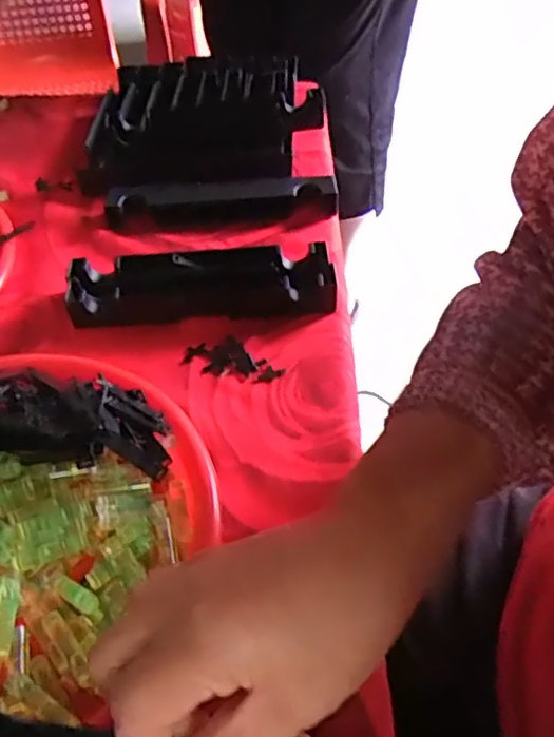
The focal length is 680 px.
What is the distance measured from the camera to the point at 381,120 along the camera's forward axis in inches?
37.85

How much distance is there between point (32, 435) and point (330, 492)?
17.8 cm

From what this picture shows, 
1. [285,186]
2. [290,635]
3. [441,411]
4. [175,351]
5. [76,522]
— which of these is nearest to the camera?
[290,635]

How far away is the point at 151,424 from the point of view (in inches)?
15.88

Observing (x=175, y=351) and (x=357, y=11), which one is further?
(x=357, y=11)

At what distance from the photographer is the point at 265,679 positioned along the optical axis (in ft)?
0.782

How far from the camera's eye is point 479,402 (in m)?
0.300

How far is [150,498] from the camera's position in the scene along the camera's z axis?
0.392 meters

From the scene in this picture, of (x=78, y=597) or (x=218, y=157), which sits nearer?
(x=78, y=597)

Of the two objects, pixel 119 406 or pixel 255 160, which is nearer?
pixel 119 406

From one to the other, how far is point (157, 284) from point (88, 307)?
0.178 feet

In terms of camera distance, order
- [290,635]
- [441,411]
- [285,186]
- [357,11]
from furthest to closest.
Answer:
[357,11] > [285,186] > [441,411] > [290,635]

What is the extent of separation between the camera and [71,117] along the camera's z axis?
0.701 m

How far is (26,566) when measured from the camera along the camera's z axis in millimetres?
365

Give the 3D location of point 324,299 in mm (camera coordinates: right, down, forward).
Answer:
(35, -50, 495)

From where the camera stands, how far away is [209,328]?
0.500m

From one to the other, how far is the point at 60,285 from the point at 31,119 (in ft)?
0.909

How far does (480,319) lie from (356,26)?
2.094 feet

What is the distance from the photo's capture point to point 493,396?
0.302m

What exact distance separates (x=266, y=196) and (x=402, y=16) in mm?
504

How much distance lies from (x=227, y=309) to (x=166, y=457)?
143 millimetres

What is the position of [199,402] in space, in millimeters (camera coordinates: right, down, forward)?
(-51, 22, 445)

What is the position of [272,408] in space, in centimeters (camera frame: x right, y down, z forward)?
(-0.3, 2.6, 44.8)
